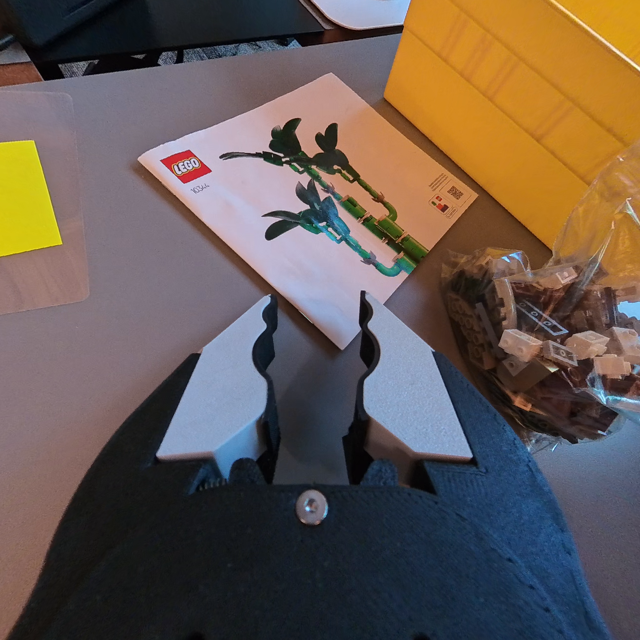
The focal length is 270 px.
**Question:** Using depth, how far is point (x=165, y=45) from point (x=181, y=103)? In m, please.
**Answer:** 0.066

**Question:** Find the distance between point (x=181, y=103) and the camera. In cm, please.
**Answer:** 19.8

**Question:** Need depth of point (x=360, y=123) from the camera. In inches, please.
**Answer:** 9.3

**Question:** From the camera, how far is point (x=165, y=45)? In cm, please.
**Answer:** 21.5

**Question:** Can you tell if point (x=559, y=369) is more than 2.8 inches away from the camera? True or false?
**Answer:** true

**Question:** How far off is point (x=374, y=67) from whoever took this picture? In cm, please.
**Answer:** 27.2

